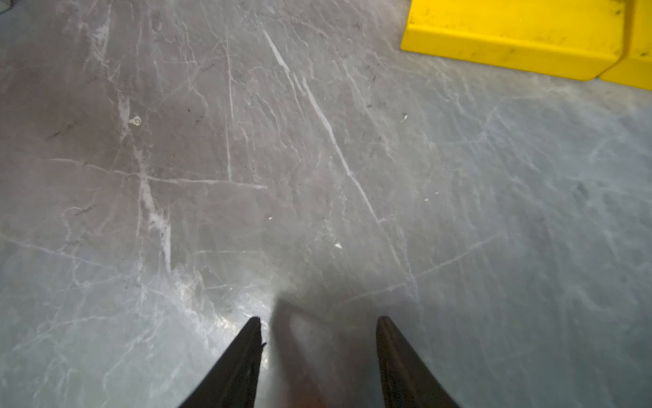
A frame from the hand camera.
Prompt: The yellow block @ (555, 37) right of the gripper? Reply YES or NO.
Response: YES

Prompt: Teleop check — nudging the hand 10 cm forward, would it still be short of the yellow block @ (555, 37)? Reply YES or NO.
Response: NO

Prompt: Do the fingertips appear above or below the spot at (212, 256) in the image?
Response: below

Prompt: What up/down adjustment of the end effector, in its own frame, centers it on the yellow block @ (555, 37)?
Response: up: 10.3 cm

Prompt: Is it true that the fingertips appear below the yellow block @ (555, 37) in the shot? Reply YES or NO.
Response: YES

